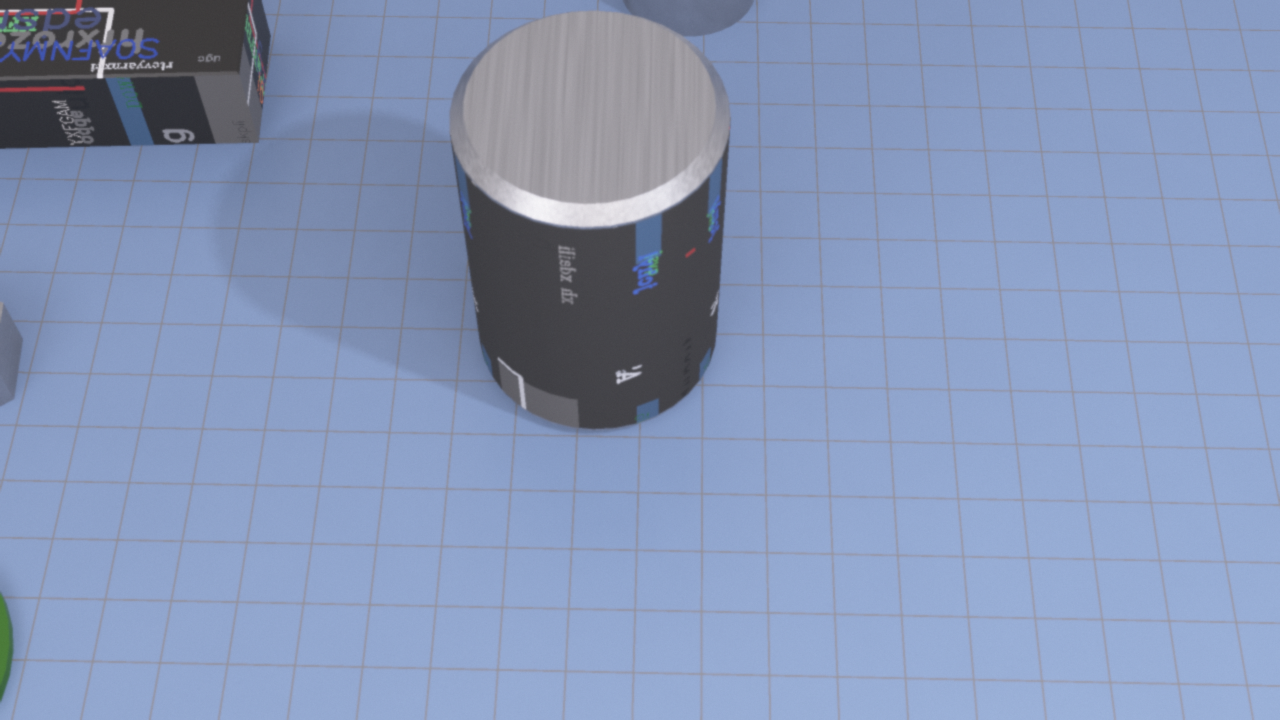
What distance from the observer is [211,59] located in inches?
22.18

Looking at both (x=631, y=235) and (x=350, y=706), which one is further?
(x=350, y=706)

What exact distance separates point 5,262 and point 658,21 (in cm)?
23.4

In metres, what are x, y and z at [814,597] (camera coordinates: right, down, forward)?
(0.050, 0.068, 0.500)

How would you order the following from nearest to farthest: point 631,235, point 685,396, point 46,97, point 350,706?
point 631,235
point 350,706
point 685,396
point 46,97

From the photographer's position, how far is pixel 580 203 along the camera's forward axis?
43.8 cm

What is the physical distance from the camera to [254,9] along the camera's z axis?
588 mm

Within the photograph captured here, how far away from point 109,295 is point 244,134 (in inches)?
2.84

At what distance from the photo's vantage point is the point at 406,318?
552 mm

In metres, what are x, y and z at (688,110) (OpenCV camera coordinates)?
(0.013, -0.065, 0.455)

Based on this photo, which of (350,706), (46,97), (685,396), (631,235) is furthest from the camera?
(46,97)

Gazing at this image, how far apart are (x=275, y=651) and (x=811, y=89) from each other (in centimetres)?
26.4

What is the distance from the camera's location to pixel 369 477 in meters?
0.521

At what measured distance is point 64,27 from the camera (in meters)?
0.571

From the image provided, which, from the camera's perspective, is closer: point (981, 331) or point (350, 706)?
point (350, 706)

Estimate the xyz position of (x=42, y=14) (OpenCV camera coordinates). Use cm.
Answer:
(-19.6, -11.4, 57.4)

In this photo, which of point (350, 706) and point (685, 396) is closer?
point (350, 706)

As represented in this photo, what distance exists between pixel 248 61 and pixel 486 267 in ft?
0.493

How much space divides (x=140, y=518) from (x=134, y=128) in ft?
0.468

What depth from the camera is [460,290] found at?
55.8 centimetres

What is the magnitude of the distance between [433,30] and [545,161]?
0.627ft

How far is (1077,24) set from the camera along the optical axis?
61.9 centimetres

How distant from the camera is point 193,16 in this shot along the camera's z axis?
57.4cm
